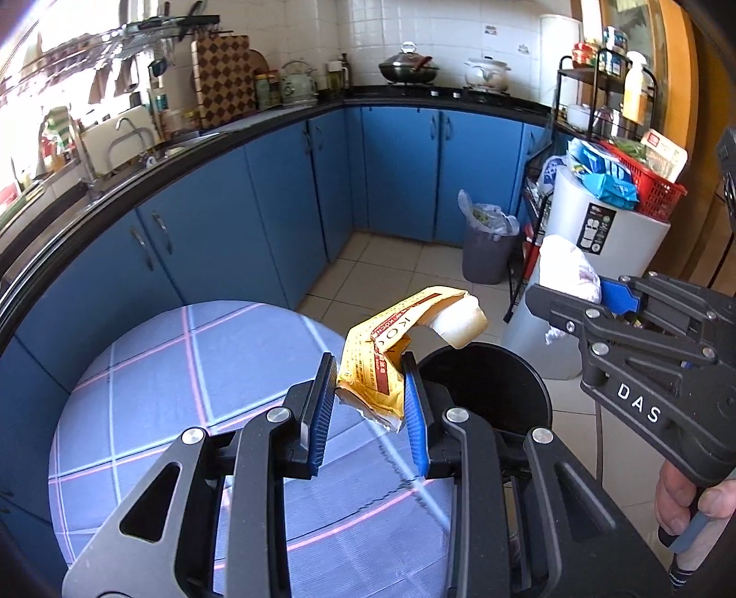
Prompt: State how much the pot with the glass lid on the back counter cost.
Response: The photo can't show what the pot cost, so I can't tell.

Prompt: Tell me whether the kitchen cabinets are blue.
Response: Yes, the kitchen cabinets are blue.

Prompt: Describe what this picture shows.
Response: Black gripper jaws with blue pads hold a crumpled yellow wrapper near a round table in a kitchen, while a second gripper on the right holds something white and crumpled.

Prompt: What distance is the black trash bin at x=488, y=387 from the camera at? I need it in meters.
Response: 0.452 m

